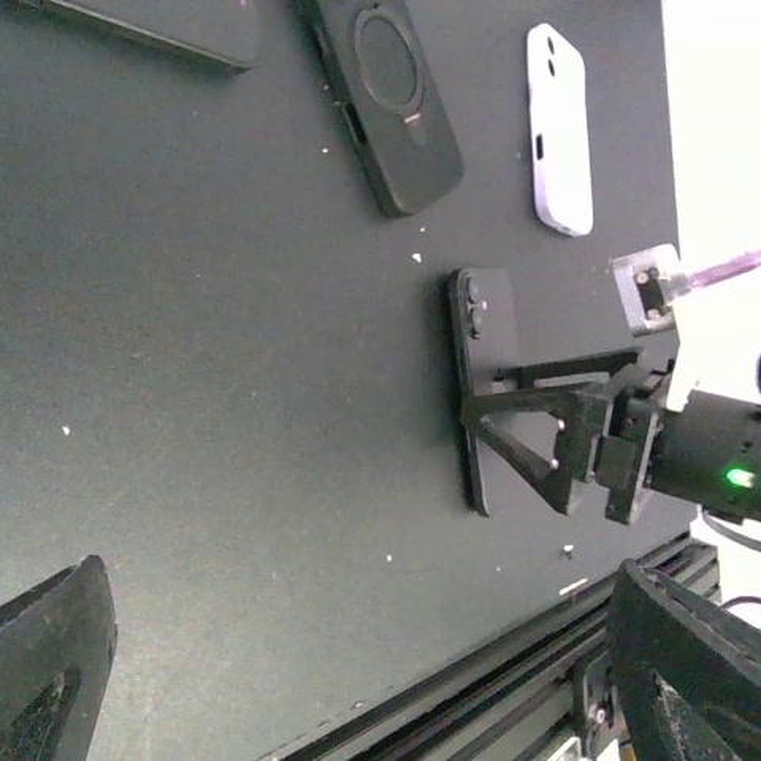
Query: Say how the jaws should travel, in their own frame, to arrive at the black phone at pixel x=367, y=40. Answer in centimetres. No need to be exact. Don't use digits.
Result: Zero centimetres to the right / nine centimetres up / twenty-eight centimetres forward
